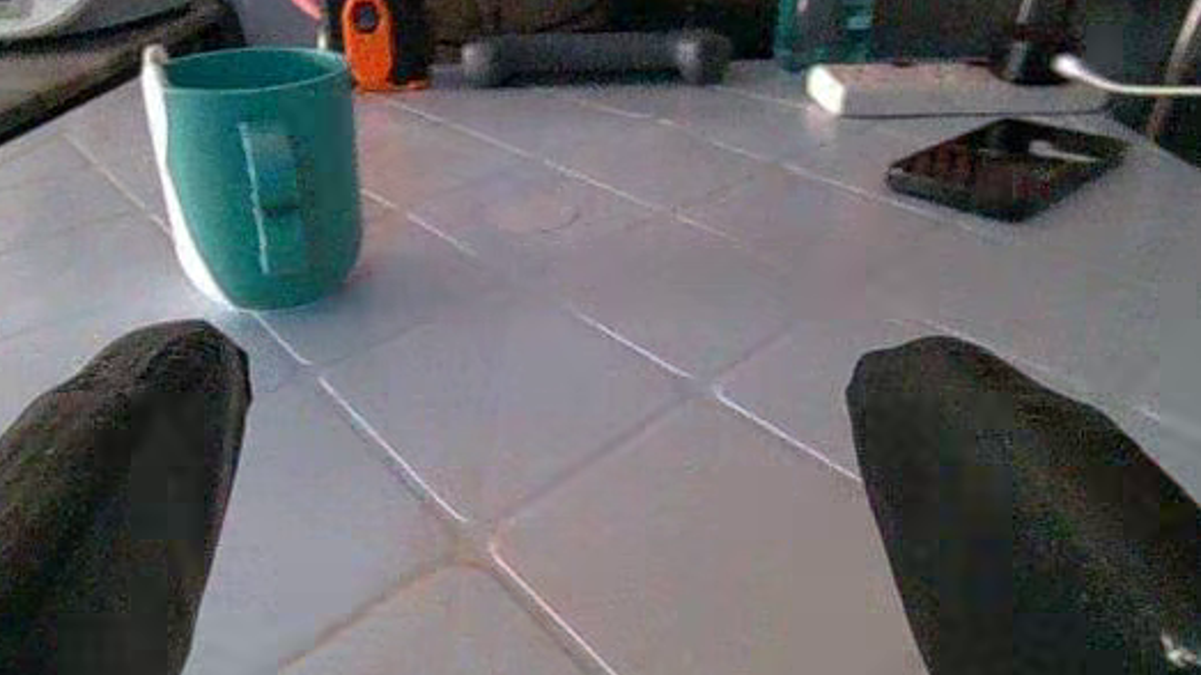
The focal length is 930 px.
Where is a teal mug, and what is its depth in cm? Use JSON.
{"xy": [251, 125], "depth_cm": 32.0}
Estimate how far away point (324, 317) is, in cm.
36.7
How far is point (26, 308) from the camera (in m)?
0.383
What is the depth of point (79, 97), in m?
0.773
